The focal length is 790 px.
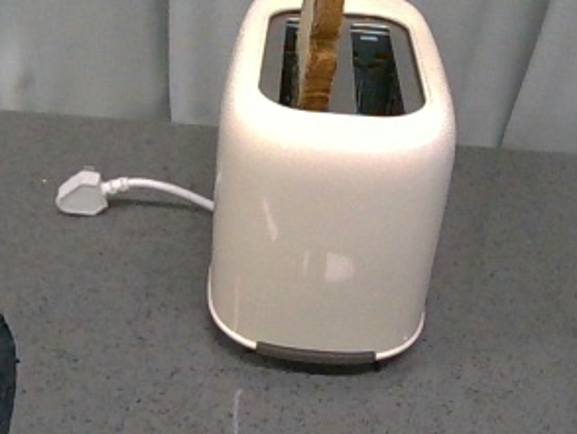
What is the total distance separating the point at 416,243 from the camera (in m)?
0.431

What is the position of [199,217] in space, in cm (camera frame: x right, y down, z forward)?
(-6.8, 0.1, 60.3)

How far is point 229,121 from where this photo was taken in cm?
41.1

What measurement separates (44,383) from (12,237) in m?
0.152

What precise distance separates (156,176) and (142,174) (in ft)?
0.039

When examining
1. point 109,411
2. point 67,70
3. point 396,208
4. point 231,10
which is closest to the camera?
point 396,208

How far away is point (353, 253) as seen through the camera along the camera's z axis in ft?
1.389

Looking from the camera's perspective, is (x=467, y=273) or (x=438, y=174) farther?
(x=467, y=273)

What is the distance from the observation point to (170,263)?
0.555 meters

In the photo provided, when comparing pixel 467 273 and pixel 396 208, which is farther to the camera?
pixel 467 273

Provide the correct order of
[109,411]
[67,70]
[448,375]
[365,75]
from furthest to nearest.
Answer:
1. [67,70]
2. [365,75]
3. [448,375]
4. [109,411]

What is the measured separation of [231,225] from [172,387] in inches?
4.17

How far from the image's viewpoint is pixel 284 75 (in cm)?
48.7

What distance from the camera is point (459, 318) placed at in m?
0.531

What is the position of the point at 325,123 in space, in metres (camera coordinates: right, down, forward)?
(0.018, -0.047, 0.393)

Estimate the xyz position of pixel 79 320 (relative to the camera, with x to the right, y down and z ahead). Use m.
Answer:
(-0.134, 0.066, 0.501)

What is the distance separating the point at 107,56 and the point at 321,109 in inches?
13.74

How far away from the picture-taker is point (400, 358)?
1.629 ft

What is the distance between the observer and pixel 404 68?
46.5 centimetres

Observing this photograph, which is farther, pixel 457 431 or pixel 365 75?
pixel 365 75

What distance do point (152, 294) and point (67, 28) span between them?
0.951ft

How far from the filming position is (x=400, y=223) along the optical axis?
0.418 meters

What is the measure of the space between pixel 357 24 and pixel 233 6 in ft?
0.586
